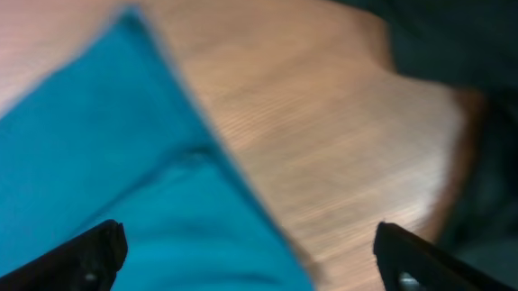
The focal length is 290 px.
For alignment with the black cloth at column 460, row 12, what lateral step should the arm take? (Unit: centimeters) Probably 16.0 cm right.
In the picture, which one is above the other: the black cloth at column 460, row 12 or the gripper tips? The black cloth at column 460, row 12 appears above the gripper tips in the picture.
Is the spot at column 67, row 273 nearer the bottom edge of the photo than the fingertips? Yes.
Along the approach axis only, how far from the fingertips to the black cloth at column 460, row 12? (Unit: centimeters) The black cloth at column 460, row 12: 16.9 cm.
